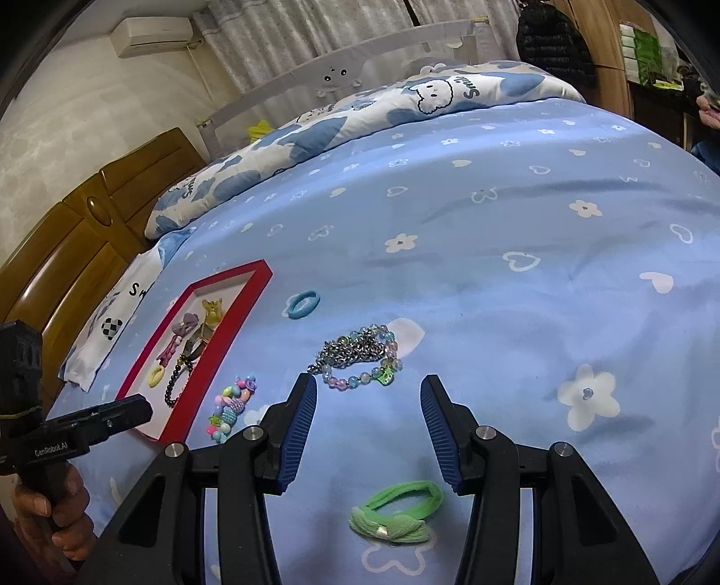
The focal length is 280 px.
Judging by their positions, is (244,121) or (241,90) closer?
(244,121)

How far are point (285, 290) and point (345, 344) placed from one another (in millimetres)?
142

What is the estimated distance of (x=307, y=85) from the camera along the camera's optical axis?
1.14m

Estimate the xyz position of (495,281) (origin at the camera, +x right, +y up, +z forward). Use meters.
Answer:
(0.114, 0.024, 0.222)

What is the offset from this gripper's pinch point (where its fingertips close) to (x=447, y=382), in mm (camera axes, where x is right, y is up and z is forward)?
(54, -14, 47)

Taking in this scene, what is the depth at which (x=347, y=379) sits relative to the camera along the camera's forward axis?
0.21m

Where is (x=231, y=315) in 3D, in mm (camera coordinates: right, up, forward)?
(-161, -9, 304)

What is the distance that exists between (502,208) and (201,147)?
1951mm

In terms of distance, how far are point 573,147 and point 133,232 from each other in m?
1.58

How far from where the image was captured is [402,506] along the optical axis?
0.12 meters

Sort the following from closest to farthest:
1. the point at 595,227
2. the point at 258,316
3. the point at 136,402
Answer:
the point at 136,402 → the point at 595,227 → the point at 258,316

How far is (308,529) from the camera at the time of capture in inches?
5.13

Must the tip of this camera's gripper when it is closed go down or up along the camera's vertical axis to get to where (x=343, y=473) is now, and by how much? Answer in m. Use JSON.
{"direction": "down", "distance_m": 0.069}

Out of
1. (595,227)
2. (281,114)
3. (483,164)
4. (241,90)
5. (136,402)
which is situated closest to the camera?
(136,402)

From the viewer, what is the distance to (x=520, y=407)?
0.14m

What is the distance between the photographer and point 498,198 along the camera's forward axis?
310 millimetres

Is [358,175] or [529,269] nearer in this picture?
[529,269]

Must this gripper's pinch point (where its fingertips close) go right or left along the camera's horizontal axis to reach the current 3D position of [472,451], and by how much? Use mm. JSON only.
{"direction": "right", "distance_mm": 31}

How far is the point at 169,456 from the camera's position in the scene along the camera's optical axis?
0.193 feet

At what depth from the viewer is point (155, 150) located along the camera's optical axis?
1.03 meters

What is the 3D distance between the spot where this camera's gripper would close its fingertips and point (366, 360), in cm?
8.7

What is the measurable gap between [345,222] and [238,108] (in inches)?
60.67

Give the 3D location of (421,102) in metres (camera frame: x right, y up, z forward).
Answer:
(0.195, 0.711, 0.748)

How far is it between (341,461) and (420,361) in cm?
9.1

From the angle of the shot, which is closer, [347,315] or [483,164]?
[347,315]

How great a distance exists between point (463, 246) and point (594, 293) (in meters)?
0.14

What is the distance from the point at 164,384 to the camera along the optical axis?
296mm
